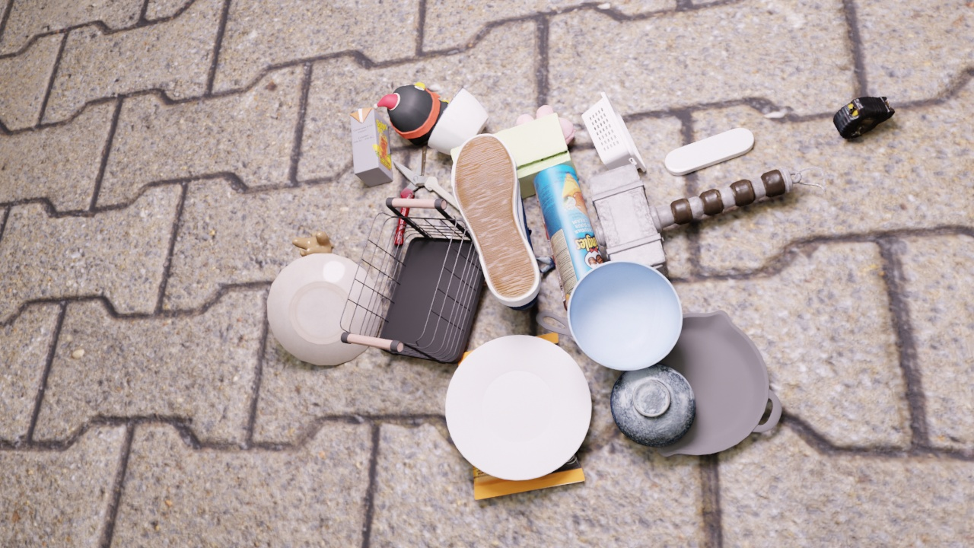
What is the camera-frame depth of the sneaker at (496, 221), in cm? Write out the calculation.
Opposite edges: (473, 136), (515, 309)
Physical span parallel to the image plane ≈ 27.5 cm
Span in the image = √((515 - 473)² + (309 - 136)²) = 178 px
Focal length ≈ 700 px
Distance from the camera = focal length · physical span / span in the image = 700 · 27.5 / 178 = 108.1 cm
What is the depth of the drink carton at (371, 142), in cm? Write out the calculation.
Opposite edges: (366, 107), (374, 186)
Physical span parallel to the image plane ≈ 14.4 cm
Span in the image = √((374 - 366)² + (186 - 107)²) = 79 px
Distance from the camera = focal length · physical span / span in the image = 700 · 14.4 / 79 = 127.6 cm
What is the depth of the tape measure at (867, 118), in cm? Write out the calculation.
Opposite edges: (837, 130), (886, 99)
Physical span parallel to the image plane ≈ 8.4 cm
Span in the image = √((886 - 837)² + (130 - 99)²) = 58 px
Distance from the camera = focal length · physical span / span in the image = 700 · 8.4 / 58 = 101.4 cm
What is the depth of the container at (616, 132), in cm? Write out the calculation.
Opposite edges: (603, 92), (643, 171)
Physical span parallel to the image plane ≈ 14.2 cm
Span in the image = √((643 - 603)² + (171 - 92)²) = 89 px
Distance from the camera = focal length · physical span / span in the image = 700 · 14.2 / 89 = 111.7 cm
